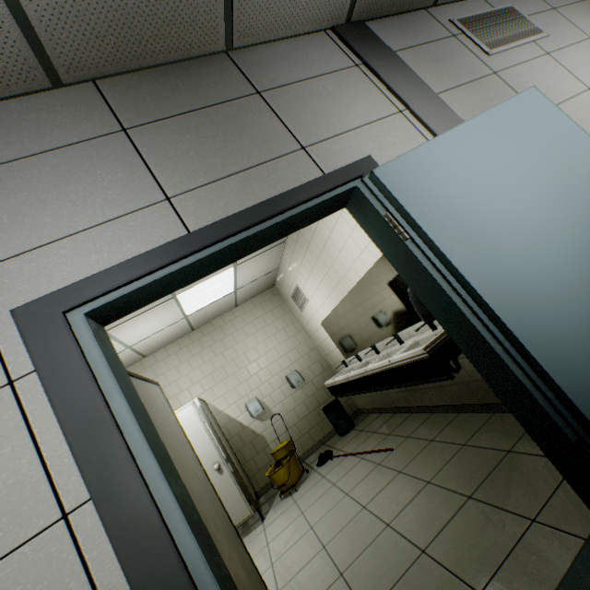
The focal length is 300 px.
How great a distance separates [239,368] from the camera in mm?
6016

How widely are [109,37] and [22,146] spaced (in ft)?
2.29

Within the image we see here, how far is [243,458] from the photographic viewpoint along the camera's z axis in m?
5.44

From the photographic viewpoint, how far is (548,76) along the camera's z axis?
2500mm

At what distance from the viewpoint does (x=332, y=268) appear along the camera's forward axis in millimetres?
4195

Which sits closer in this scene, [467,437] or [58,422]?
[58,422]

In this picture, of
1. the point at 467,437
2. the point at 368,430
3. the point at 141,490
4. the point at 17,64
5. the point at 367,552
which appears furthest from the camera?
the point at 368,430

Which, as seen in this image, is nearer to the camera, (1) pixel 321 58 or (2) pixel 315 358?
(1) pixel 321 58

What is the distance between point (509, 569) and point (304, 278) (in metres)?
4.14

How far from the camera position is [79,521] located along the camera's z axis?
94 cm

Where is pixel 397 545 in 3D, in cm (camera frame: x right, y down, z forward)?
(74, 180, 213)

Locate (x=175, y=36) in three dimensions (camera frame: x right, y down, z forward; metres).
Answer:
(-0.67, -1.45, 1.65)

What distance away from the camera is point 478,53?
2.45 metres

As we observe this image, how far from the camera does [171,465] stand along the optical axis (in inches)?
46.0

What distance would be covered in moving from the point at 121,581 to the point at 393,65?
3.06 metres

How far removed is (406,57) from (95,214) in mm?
2430

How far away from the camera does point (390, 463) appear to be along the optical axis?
10.9 feet

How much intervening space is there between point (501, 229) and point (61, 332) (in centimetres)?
208

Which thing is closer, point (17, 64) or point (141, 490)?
point (141, 490)

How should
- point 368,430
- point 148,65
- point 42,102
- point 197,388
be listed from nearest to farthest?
point 42,102, point 148,65, point 368,430, point 197,388

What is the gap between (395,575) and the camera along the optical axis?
1.90 m

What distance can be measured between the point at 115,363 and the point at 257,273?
4328 millimetres

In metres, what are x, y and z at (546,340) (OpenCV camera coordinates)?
(1.17, 0.21, 1.38)
